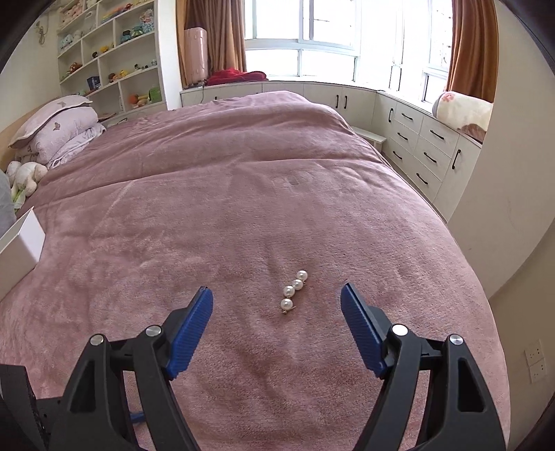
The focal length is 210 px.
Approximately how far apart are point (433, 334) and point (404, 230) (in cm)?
15.8

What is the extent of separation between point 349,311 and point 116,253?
0.326 metres

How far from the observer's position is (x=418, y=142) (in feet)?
3.760

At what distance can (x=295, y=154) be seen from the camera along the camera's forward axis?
0.452 metres

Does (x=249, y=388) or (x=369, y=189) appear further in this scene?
(x=369, y=189)

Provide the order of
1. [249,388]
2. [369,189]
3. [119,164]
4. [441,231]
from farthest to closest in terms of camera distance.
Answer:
[119,164] → [369,189] → [441,231] → [249,388]

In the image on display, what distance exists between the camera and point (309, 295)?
206 millimetres

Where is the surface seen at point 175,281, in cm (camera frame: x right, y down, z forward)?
(-12.1, 6.1, 22.6)

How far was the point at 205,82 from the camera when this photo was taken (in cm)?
149.2

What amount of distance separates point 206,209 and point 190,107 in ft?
3.557

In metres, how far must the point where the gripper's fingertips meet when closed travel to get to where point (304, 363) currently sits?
0.086

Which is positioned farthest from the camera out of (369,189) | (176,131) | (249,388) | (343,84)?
(343,84)

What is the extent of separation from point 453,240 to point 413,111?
1.383 metres

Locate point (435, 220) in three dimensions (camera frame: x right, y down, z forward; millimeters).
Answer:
(270, -17, 293)

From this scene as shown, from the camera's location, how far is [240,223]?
293 mm

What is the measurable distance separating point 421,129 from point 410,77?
4.312 ft

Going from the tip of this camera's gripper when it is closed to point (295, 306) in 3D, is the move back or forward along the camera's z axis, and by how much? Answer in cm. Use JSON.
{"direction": "forward", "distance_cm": 6.9}

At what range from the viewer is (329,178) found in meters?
0.373

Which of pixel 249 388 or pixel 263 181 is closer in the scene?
pixel 249 388

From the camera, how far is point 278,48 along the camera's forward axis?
162.9cm

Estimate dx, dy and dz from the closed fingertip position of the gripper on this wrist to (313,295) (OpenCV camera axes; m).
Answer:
(0.035, 0.028, 0.076)

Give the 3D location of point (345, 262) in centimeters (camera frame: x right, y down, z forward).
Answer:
(7.7, 3.6, 23.3)

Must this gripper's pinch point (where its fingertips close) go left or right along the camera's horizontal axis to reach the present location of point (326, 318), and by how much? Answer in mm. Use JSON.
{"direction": "right", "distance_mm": 45}

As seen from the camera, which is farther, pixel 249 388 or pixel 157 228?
pixel 157 228

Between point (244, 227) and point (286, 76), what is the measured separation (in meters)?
2.174

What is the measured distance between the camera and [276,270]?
230mm

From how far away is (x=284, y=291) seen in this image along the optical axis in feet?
0.679
